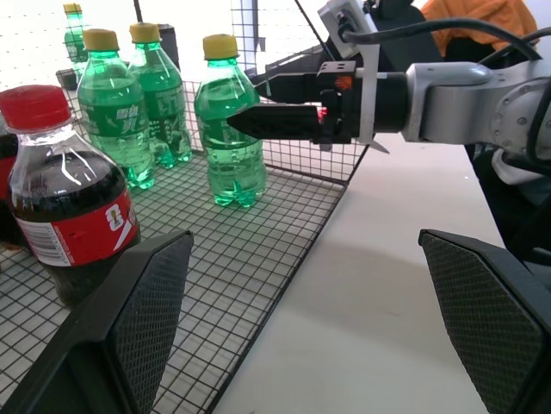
Please tell me the depth of point (166, 195) as seen from the camera. Answer in cm. -> 38.5 centimeters
Which is nearer in depth, point (226, 111) or point (147, 298)? -> point (147, 298)
Point (124, 211) is how far from point (318, 253) in cm? -> 17.0 centimeters
Where along the depth axis is point (247, 236), counting from the camera in cm? -> 32.7 centimeters
What's the distance from my viewpoint to point (318, 253) in cm? -> 30.9 centimeters
